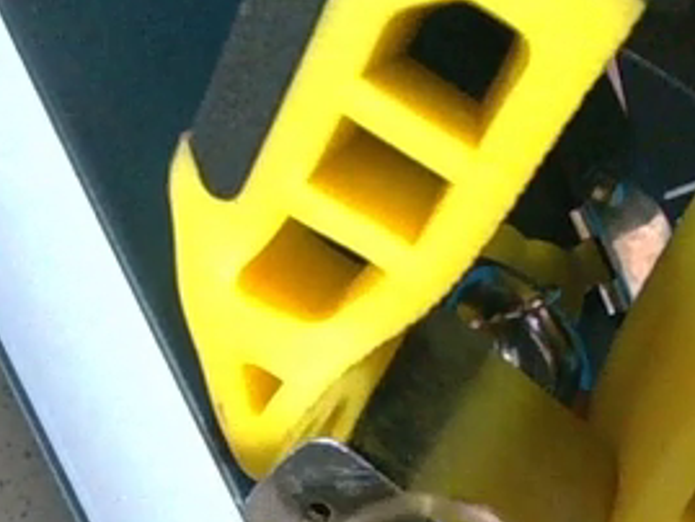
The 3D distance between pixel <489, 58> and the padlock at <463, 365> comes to 0.03 m.
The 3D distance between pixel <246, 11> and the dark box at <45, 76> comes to 0.05 m.
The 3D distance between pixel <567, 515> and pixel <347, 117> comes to 0.04 m.
